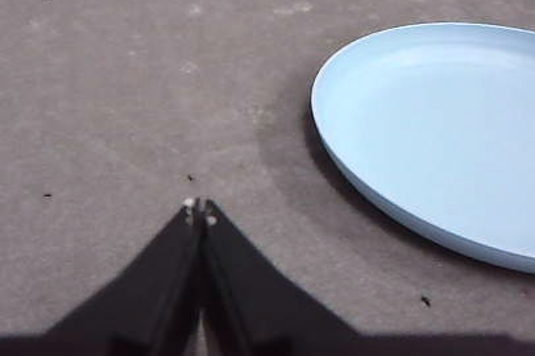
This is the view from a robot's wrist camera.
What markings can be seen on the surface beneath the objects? The surface has a few small dark specks and some faint pale smudges.
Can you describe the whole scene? A light blue, smooth plate with a raised rim is partly in view on the right, cut off by the edge of the photo. It rests on a dull grey-brown surface dotted with a few tiny dark bits. The black fingers of a gripper come up from the bottom and meet at a point left of the plate.
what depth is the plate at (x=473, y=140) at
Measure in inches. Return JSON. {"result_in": 12.9}
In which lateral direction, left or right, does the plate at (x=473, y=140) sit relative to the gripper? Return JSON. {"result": "right"}
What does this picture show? A pale blue plate sits on a grey-brown surface, with the dark tips of a gripper pointing toward it from the bottom of the frame.
